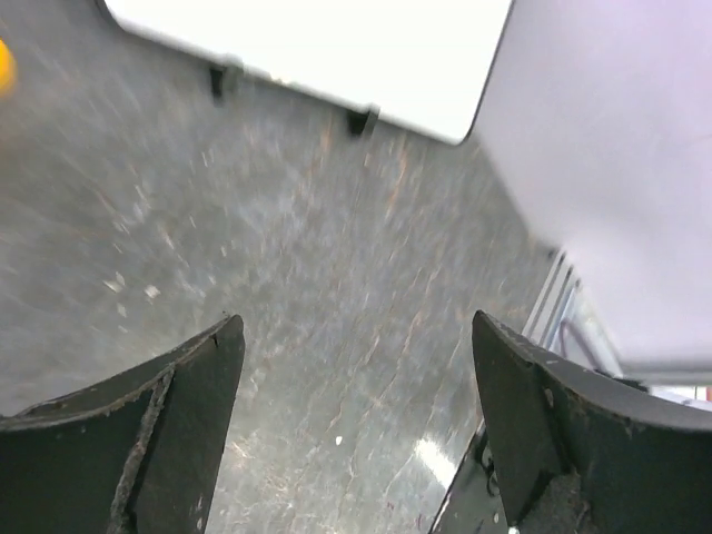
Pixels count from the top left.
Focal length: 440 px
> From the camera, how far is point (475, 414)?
20.4 inches
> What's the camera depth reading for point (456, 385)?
19.9 inches
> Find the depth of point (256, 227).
14.8 inches
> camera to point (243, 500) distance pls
12.8 inches
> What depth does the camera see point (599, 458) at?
2.7 inches
